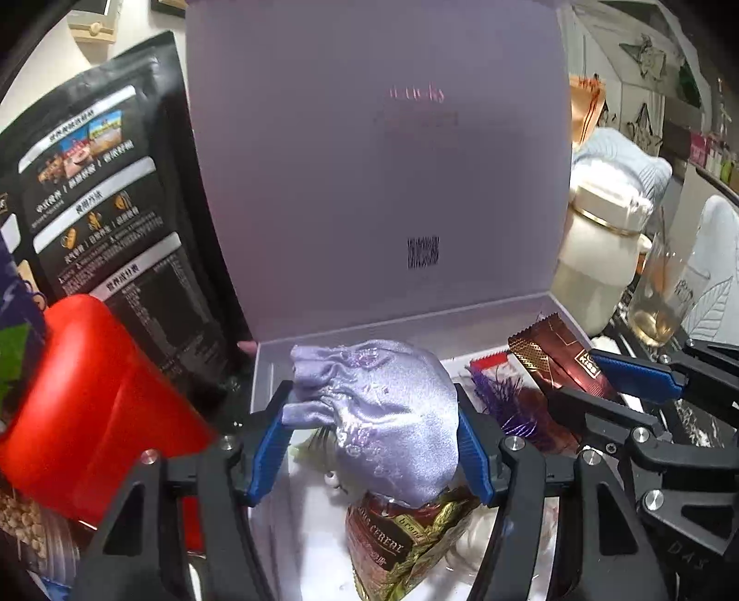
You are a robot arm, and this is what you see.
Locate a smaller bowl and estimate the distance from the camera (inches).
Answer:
I can't answer that: there isn't a smaller bowl in the photo.
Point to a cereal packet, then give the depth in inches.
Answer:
[397, 546], 3.5 in
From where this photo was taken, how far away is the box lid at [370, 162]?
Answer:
4.9 in.
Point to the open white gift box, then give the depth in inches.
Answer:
[268, 365], 6.8 in
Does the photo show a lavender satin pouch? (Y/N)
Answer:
Y.
